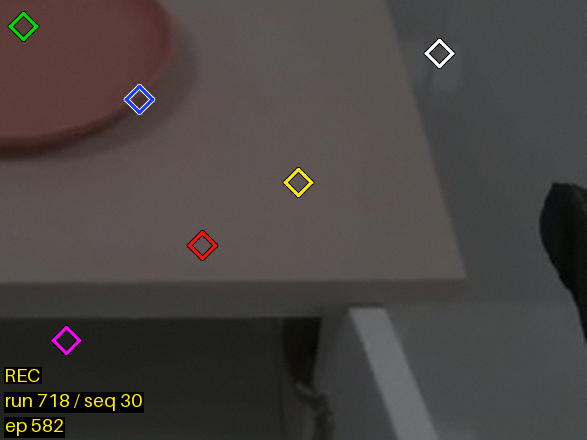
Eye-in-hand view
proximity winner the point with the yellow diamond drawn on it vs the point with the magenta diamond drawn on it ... point with the yellow diamond drawn on it
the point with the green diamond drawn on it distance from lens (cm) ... 49.0
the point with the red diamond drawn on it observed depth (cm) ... 38.9
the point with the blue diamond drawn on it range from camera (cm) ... 44.3
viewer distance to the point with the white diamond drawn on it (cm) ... 104.6
